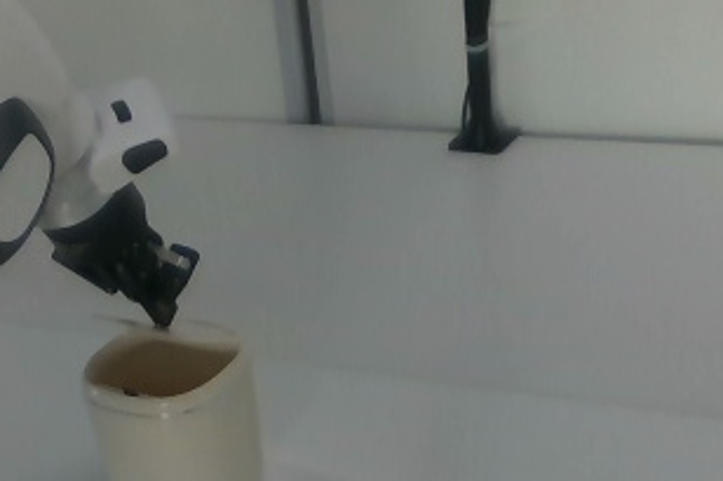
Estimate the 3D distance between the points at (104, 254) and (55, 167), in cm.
10.1
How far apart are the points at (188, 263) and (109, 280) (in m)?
0.075
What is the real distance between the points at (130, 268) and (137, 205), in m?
0.057
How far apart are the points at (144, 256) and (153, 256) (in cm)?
0.7
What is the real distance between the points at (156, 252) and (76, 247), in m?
0.065
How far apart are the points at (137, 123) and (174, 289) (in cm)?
15.1
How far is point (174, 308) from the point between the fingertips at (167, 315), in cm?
1.7
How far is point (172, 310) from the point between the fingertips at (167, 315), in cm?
2.2
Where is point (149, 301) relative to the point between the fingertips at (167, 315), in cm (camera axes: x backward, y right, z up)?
4.4, -1.1, 0.7
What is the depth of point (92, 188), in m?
0.977
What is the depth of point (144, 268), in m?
1.076
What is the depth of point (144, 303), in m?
1.138
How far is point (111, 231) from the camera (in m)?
1.020
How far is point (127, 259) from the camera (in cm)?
107.1
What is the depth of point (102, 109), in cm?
98.5
